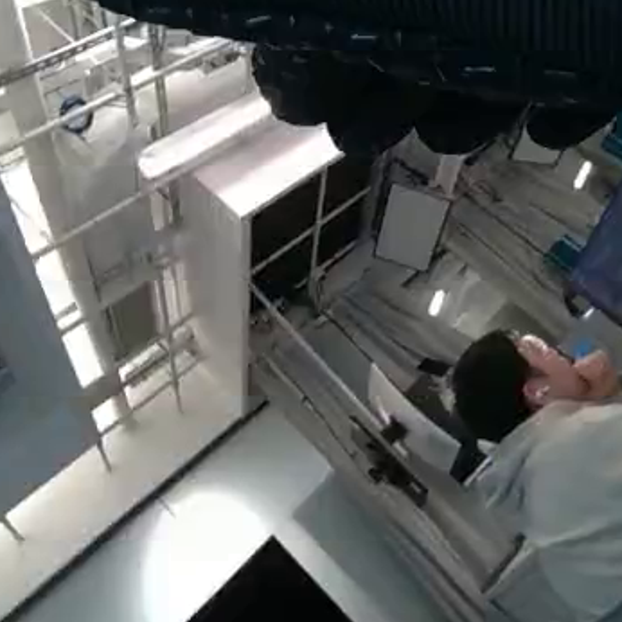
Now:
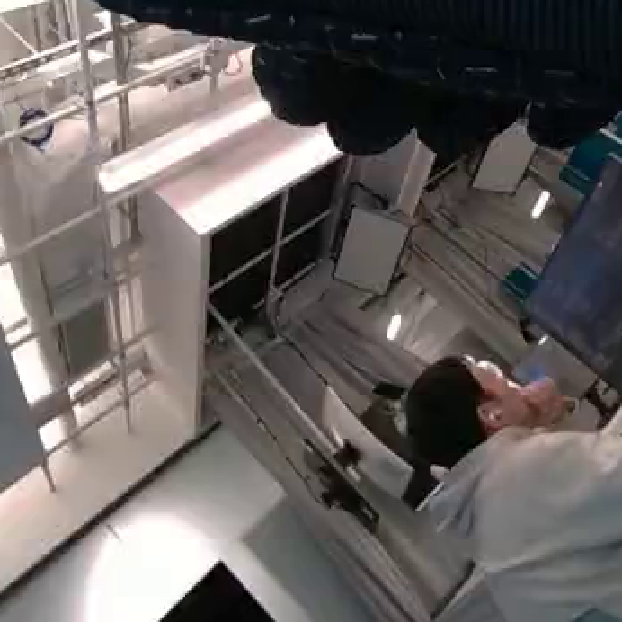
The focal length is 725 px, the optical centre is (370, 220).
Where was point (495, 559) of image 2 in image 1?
[545, 534]
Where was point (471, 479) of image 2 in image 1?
[519, 453]
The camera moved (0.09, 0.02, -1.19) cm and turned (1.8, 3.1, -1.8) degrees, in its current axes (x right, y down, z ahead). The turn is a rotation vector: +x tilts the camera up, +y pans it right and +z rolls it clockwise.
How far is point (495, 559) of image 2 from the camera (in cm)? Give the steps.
Match in image 1: (545, 534)
Lens distortion: small
Corrected for the turn = (545, 534) rotated by (-1.8, -3.1, 1.8) degrees = (496, 562)
Shift in y = 562 - 559 = 3 px, too small to triangulate
Depth ≈ 115.8 cm
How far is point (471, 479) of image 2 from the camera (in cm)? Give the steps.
Match in image 1: (519, 453)
Lens distortion: small
Corrected for the turn = (519, 453) rotated by (-1.8, -3.1, 1.8) degrees = (472, 480)
Shift in x = 472 - 471 = 1 px, too small to triangulate
Depth ≈ 121.9 cm
